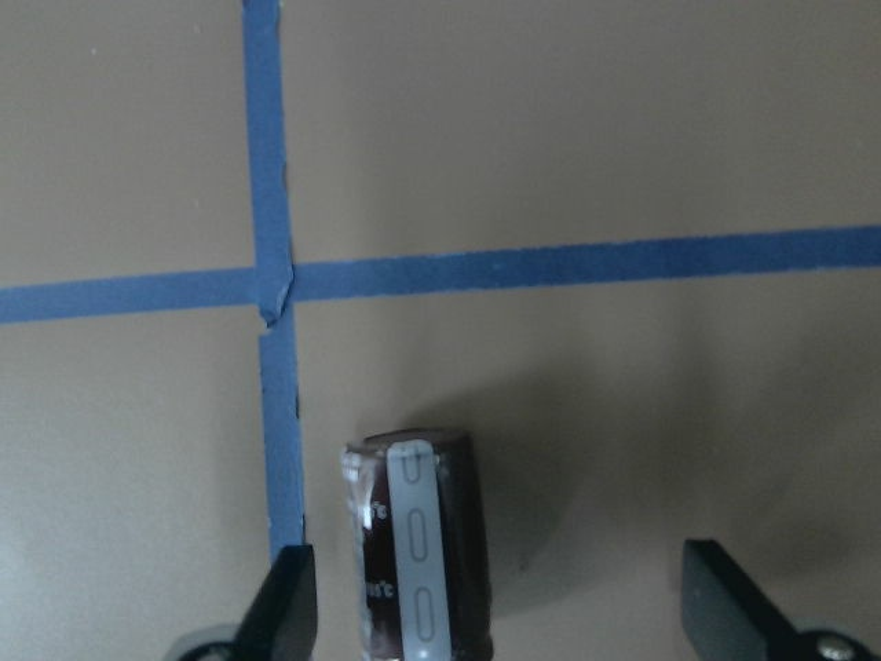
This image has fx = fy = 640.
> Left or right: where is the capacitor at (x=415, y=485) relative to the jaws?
left
